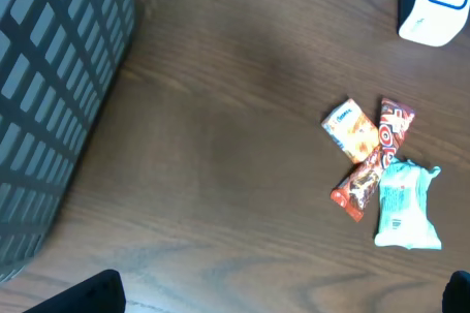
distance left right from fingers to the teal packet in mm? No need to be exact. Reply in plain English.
The arm's lateral step to align the jaws with the teal packet is 168mm right.

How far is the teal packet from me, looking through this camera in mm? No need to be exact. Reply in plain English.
The teal packet is at a depth of 457mm.

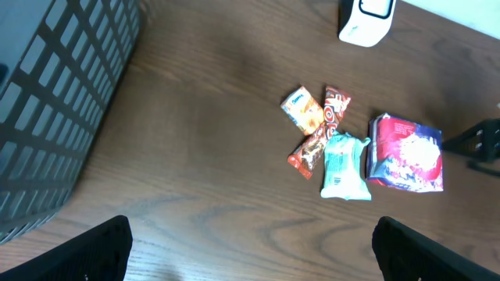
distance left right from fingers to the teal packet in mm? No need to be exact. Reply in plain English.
The arm's lateral step to align the jaws with the teal packet is 159mm right.

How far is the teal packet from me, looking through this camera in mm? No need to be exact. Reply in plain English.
The teal packet is at a depth of 432mm.

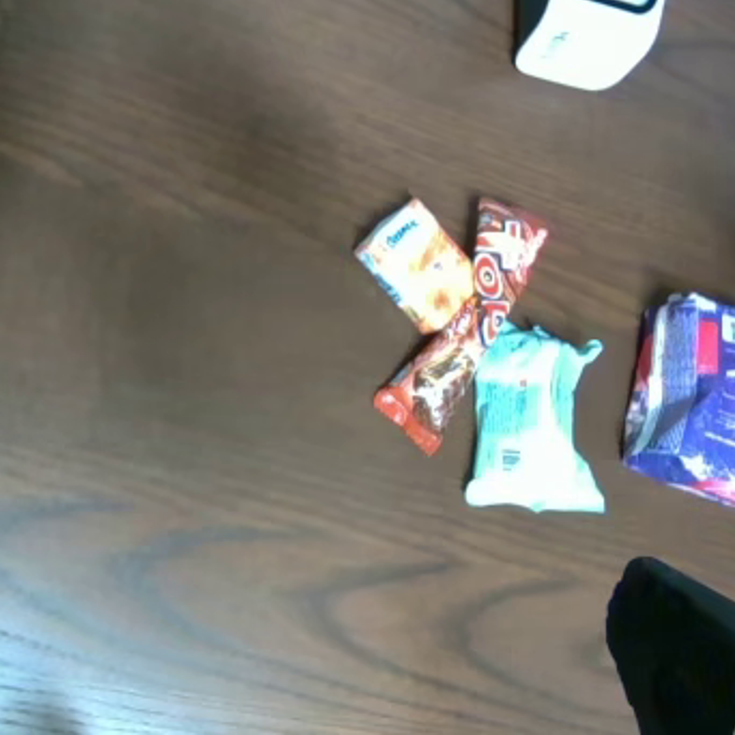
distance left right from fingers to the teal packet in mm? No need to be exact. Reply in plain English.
The arm's lateral step to align the jaws with the teal packet is 159mm right.

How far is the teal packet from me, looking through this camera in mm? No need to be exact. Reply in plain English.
The teal packet is at a depth of 432mm.

